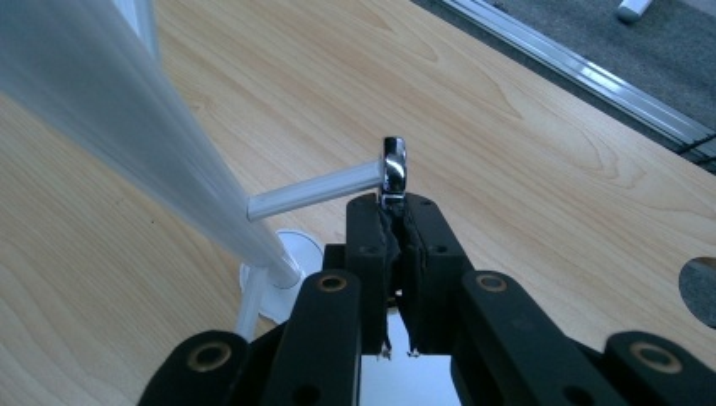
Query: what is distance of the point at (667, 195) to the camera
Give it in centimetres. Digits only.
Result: 26.8
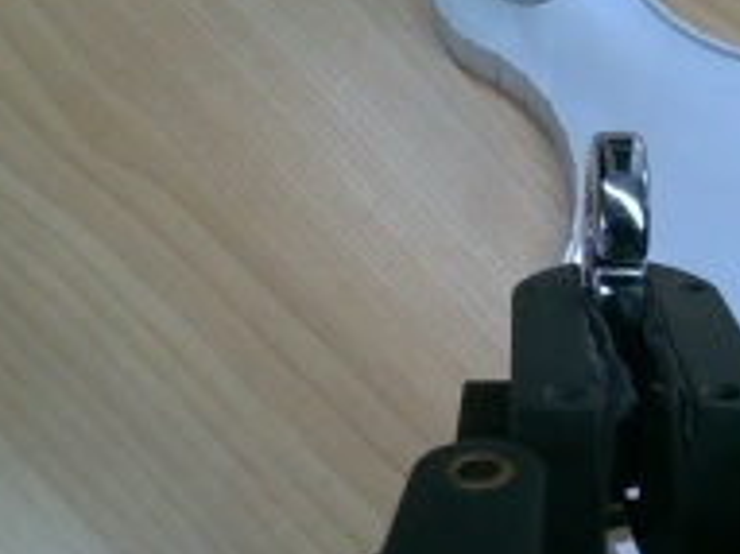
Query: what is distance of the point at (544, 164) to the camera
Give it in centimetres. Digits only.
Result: 23.8
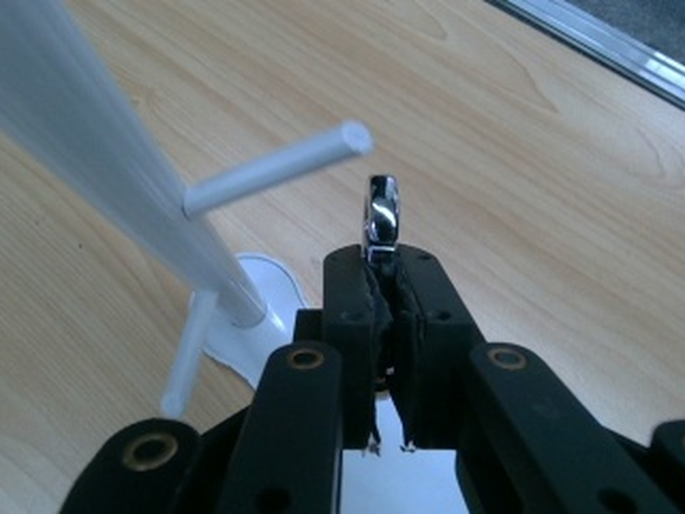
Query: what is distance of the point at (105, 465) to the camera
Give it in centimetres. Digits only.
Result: 5.4
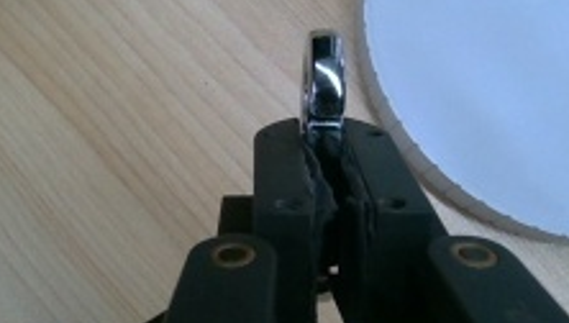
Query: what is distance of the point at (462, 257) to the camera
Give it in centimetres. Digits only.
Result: 7.5
